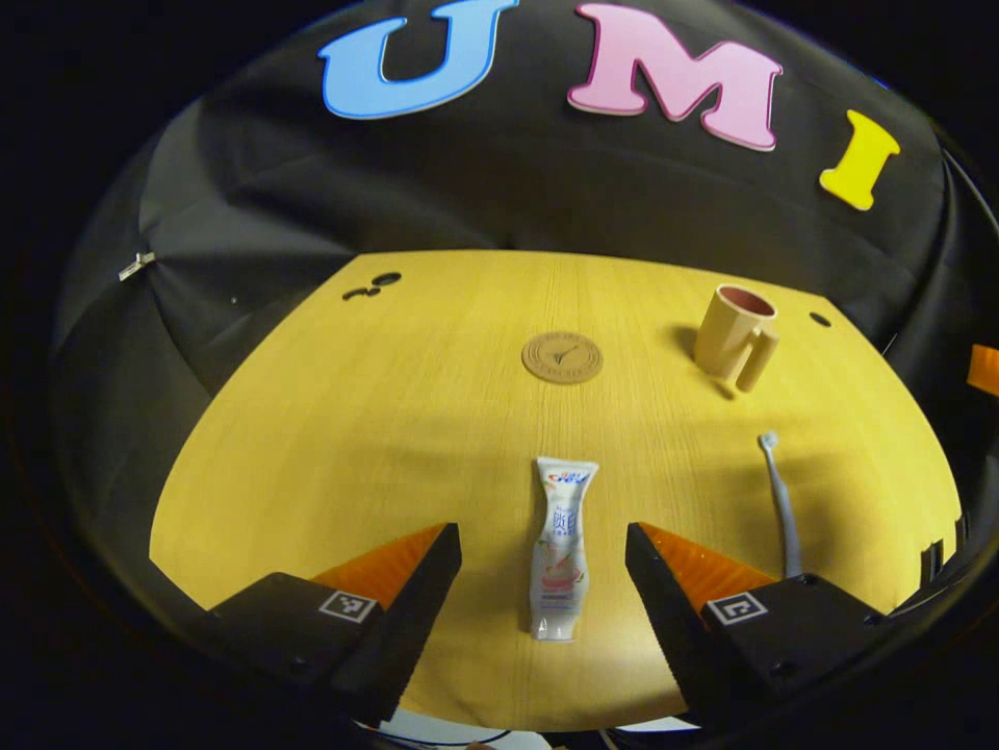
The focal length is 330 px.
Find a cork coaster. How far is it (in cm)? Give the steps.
Pixel: (563, 357)
Endpoints: (521, 357), (602, 357)
Apparent size = 602 - 521 = 81 px
Physical size: about 8.9 cm
Depth = focal length * physical size / apparent size = 330 * 8.9 / 81 = 36.3 cm
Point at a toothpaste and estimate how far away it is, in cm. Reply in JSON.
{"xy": [559, 576], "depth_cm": 17.7}
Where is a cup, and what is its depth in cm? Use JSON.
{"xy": [735, 340], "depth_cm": 31.9}
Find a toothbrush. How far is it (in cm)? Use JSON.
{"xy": [771, 435], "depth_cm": 29.0}
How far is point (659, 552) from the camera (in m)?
0.111
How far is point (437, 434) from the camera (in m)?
0.275
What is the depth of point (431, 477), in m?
0.243
